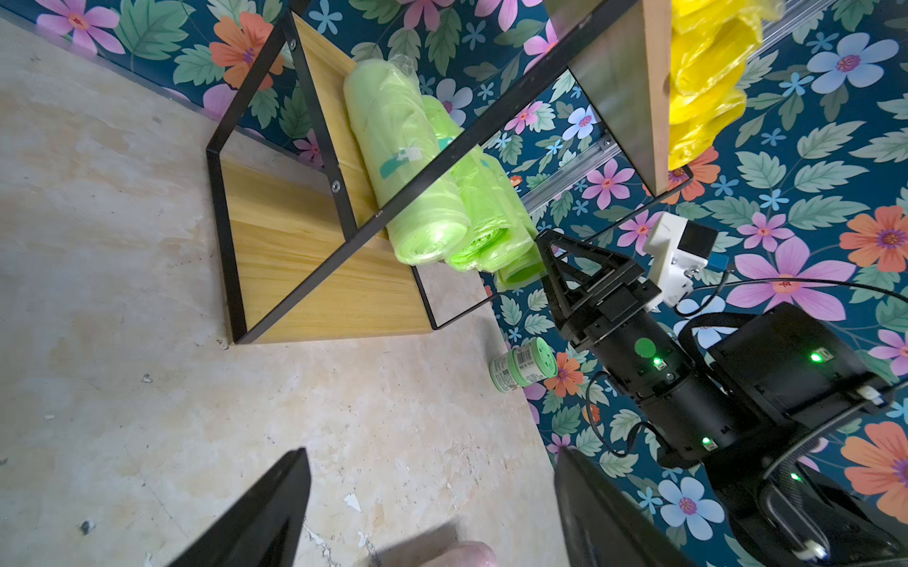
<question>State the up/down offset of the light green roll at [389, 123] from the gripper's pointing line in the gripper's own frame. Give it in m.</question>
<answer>up: 0.084 meters</answer>
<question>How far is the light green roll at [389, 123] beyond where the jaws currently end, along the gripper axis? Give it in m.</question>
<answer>around 0.166 meters</answer>
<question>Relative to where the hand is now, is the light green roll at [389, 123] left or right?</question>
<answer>left</answer>
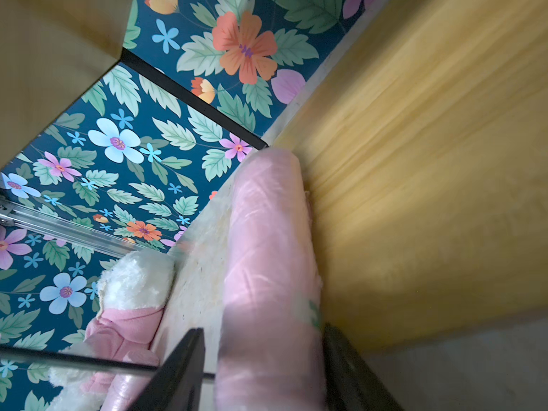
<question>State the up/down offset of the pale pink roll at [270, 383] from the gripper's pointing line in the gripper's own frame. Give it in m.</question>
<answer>down: 0.002 meters</answer>
